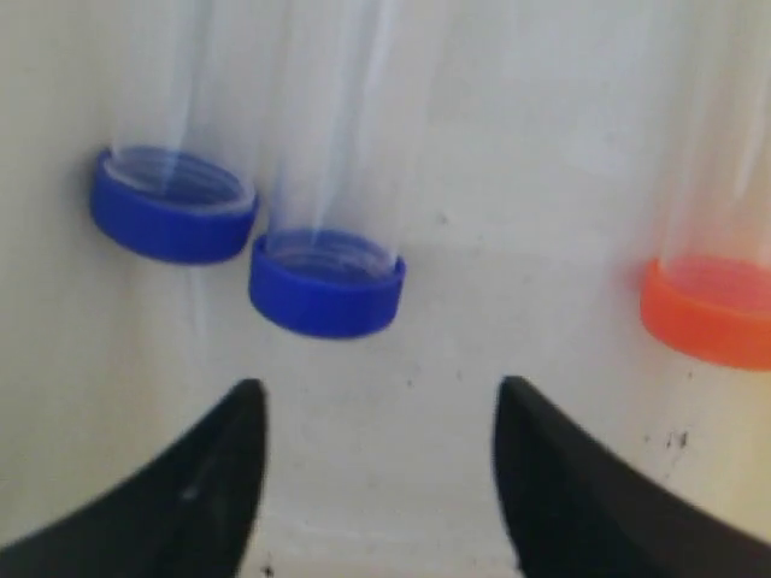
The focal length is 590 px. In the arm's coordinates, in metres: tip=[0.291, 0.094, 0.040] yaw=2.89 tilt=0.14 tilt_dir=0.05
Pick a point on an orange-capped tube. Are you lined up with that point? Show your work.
Orange-capped tube: pixel (705, 304)
Spot straight below the gripper: (399, 329)
Offset right in the picture ≈ 0.063 m
Offset up in the picture ≈ 0.023 m
Picture right, in the arm's axes = (cos(yaw), sin(yaw)) = (cos(2.89), sin(2.89)) = (-0.969, 0.249)
Picture up, in the arm's axes = (-sin(yaw), cos(yaw)) = (-0.249, -0.969)
Move = offset right × picture right + offset up × picture up = 0.063 × (-0.969, 0.249) + 0.023 × (-0.249, -0.969) = (-0.067, -0.007) m
Goal = tip + move = (0.291, 0.094) + (-0.067, -0.007) = (0.224, 0.087) m
Distance to move = √((-0.067)² + (-0.007)²) = 0.067 m
Lined up (within 0.02 m)? 0.067 ≥ 0.02, so no
